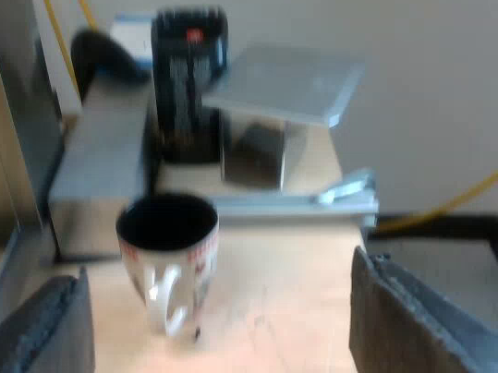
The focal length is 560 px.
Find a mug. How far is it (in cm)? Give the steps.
Location: (167, 255)
Edge pixels: (167, 192), (167, 336)
Span in pixels = 336 − 192 = 144 px
True span ≈ 11.7 cm
Distance from the camera = focal length × true span ÷ span in pixels = 560 × 11.7 ÷ 144 = 45.5 cm
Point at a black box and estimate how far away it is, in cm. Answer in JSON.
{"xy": [188, 79], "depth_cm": 60.3}
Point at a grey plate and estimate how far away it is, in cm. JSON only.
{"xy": [285, 84], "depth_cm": 58.7}
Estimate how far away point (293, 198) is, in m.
0.582
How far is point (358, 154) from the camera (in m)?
1.335
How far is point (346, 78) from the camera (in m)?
0.595
